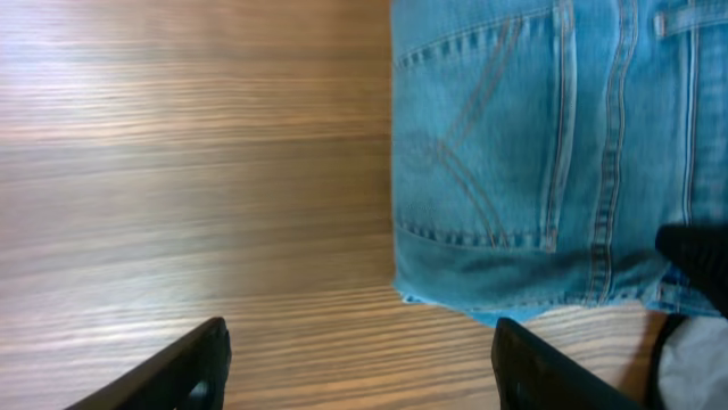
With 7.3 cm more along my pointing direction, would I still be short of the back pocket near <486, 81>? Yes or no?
Yes

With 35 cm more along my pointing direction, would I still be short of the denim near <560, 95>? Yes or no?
No

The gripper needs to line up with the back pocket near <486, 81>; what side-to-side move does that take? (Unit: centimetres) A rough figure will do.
Roughly 8 cm to the right for the back pocket near <486, 81>.

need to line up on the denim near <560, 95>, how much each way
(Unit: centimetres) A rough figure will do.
Shift it 13 cm to the right and 3 cm up.

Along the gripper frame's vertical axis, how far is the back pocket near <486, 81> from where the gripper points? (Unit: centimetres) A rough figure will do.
For the arm to point straight at the back pocket near <486, 81>, its up/down shift in the gripper frame is 4 cm up.

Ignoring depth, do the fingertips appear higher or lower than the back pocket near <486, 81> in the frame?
The fingertips are lower in the frame.

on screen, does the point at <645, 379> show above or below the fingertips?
The point at <645, 379> appears below the fingertips in the image.

